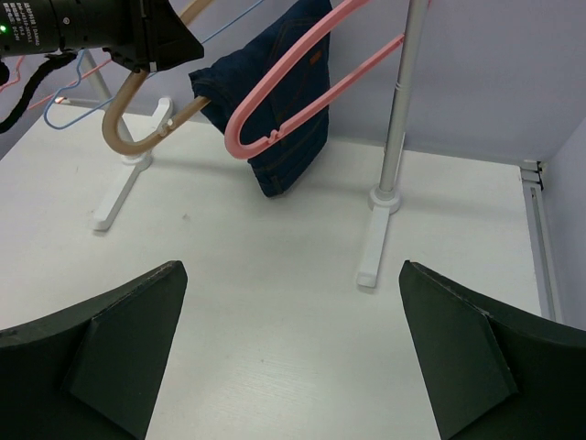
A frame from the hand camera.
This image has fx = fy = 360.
**Question:** Could you estimate how far the trousers is from the camera? Answer in a sentence. Don't guess: give "none" if it isn't shown.
**Answer:** I'd estimate 24.4 inches.

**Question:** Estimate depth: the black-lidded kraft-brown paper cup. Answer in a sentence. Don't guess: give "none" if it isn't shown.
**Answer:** none

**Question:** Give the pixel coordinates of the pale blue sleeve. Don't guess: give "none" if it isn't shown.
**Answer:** none

**Question:** Camera-to-point at (36, 296) range? Tell me briefly.
**Answer:** 23.8 inches from the camera.

**Question:** Tell me the distance from the camera to the point at (68, 250). Tell me briefly.
**Answer:** Approximately 25.7 inches.

